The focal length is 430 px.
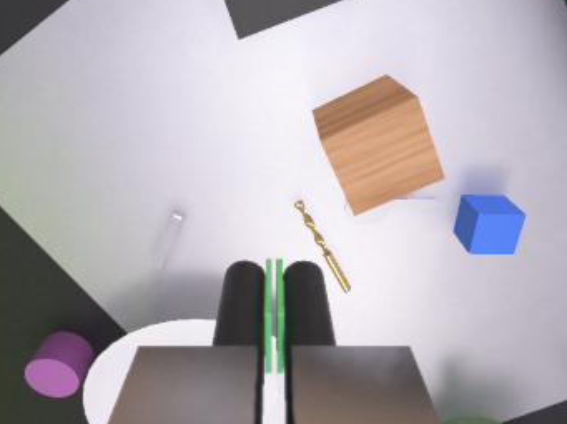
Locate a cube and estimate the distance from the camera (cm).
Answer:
[488, 225], 22.1 cm

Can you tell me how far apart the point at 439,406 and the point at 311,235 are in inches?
6.85

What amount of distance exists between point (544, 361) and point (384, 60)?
9.22 inches

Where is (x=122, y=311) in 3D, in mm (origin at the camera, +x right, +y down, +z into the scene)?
(-105, 65, 275)

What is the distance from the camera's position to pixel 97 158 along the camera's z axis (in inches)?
9.00

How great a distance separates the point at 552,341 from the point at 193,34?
29.1 centimetres

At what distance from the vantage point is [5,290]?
0.877ft

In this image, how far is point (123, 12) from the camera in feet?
0.647

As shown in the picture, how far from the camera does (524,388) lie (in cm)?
30.7

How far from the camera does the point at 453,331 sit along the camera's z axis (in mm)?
283

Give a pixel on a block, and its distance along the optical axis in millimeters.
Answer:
(378,143), 171 millimeters

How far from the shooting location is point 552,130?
223 millimetres

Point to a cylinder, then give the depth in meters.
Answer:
[59, 364], 0.264 meters

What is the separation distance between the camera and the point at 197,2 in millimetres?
196

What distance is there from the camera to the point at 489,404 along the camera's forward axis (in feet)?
1.032

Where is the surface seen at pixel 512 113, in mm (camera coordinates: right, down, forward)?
(115, -49, 219)
